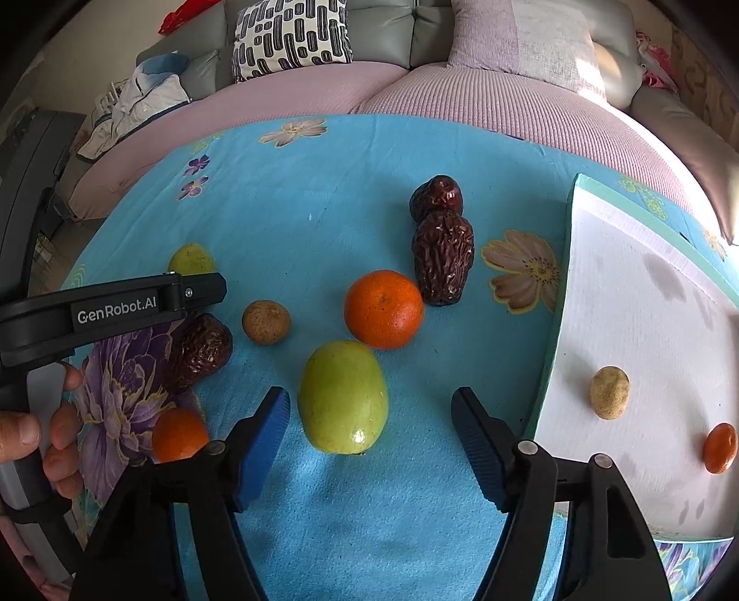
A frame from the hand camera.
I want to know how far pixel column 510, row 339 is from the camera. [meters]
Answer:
Around 0.138 meters.
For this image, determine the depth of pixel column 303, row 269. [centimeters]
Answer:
It's roughly 17.6 centimeters from the lens.
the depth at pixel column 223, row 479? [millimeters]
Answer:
It's about 59 millimeters away.
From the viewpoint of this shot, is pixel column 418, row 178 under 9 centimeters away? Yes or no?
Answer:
No
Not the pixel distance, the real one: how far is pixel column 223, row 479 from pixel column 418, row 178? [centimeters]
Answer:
It comes to 23.1 centimeters.
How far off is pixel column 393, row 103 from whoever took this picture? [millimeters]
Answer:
The camera is 338 millimeters from pixel column 393, row 103.
